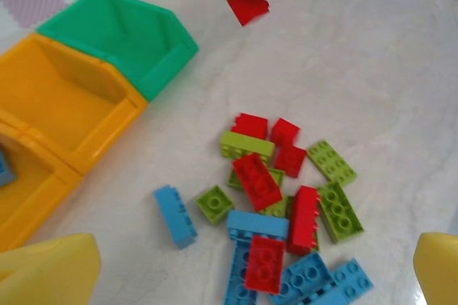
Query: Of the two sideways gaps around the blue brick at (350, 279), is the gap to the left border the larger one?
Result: Yes.
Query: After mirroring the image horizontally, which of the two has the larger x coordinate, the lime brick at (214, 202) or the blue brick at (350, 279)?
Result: The lime brick.
